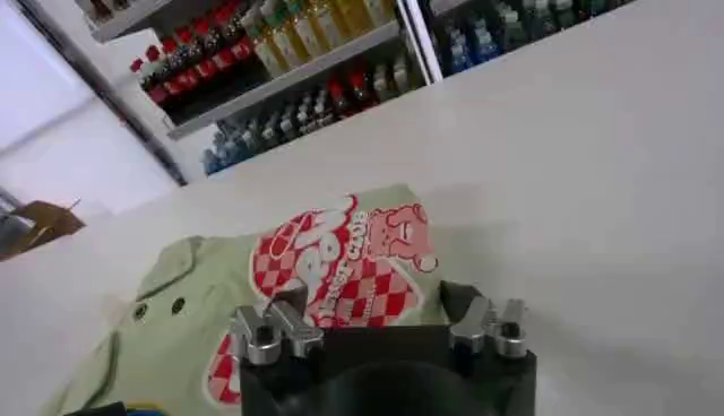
If I drew a straight line from the surface at (25, 114) to the shirt near (216, 311), how long would it be? Measure in cm. Reply in plain English. It comes to 248.4 cm.
Estimate the real-world distance between the surface at (332, 80) and the surface at (453, 72). Measure in cm. Reply in plain English. Estimated: 41.2 cm.
Does the camera see the surface at (172, 344) from a shorter distance than the surface at (180, 54)? yes
Give the depth of the shirt near (216, 311) relative to the camera. Measure in cm. Reply in plain English. The depth is 30.6 cm.
The surface at (332, 80) is how far from the camera? Measure in cm. Reply in plain English. The depth is 128.5 cm.
Work out whether the surface at (25, 114) or the surface at (534, 155) is the more distant one. Reply in plain English. It would be the surface at (25, 114).
Estimate how far from the lens the surface at (453, 72) is. Measure in cm. Reply in plain English. About 113.0 cm from the camera.
